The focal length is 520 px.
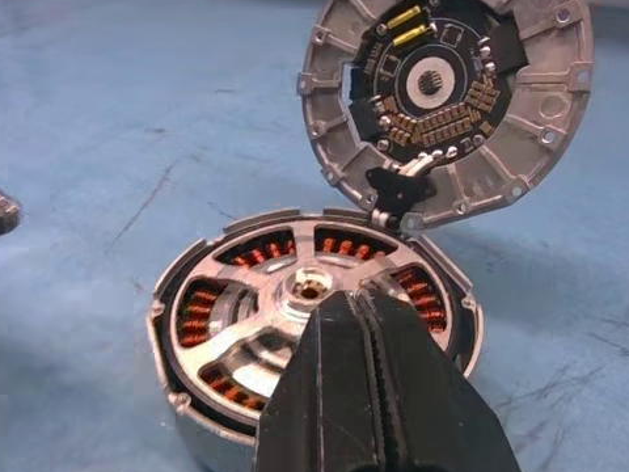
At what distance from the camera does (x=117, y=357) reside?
0.18 m

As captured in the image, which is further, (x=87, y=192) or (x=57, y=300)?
(x=87, y=192)

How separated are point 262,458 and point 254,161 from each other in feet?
0.78

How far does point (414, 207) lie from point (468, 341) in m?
0.06

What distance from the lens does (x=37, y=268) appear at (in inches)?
8.54

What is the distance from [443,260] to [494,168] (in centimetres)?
3.2

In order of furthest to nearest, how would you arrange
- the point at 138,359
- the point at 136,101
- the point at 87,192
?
the point at 136,101, the point at 87,192, the point at 138,359

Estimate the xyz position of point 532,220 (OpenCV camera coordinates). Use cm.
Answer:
(10.0, -0.7, 24.2)

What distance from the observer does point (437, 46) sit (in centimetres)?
16.9

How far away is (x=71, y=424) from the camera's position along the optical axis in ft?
0.52

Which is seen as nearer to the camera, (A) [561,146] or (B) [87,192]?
(A) [561,146]

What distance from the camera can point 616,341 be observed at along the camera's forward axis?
0.18 meters

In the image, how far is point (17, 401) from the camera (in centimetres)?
16.4

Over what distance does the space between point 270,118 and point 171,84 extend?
0.10 meters

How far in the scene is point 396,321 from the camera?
0.08 metres

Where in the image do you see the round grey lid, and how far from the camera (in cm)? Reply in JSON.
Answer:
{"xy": [448, 79], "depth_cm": 17.1}

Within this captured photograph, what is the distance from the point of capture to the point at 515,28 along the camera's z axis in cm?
15.4

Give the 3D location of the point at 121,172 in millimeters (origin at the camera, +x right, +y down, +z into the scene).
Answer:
(-105, -35, 279)
